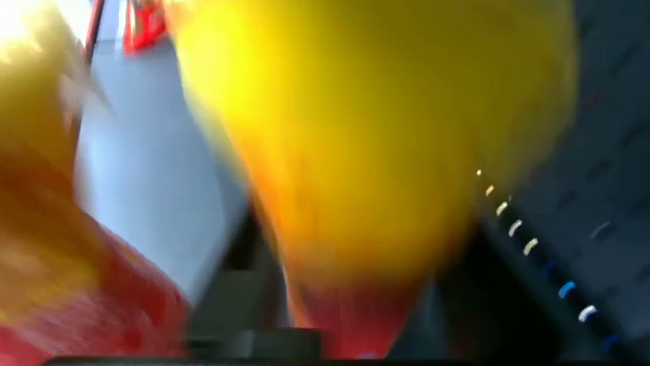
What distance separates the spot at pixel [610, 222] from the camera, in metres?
That's 0.176 m.
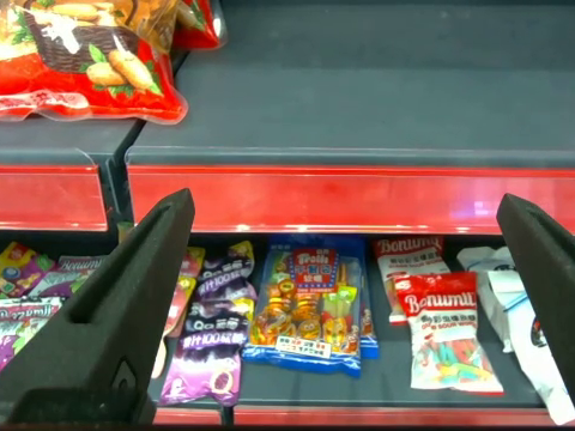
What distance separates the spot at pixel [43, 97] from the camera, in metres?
That's 0.259 m.
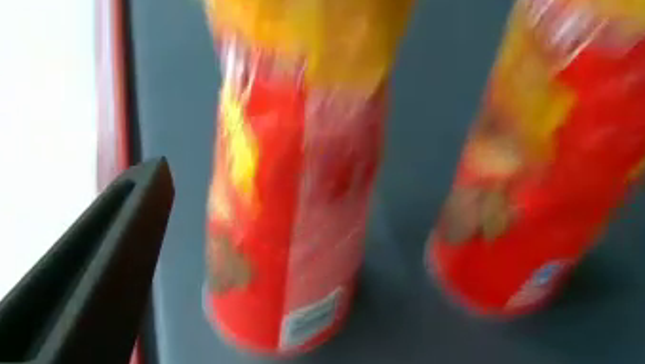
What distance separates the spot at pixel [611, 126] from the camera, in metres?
That's 0.193 m.
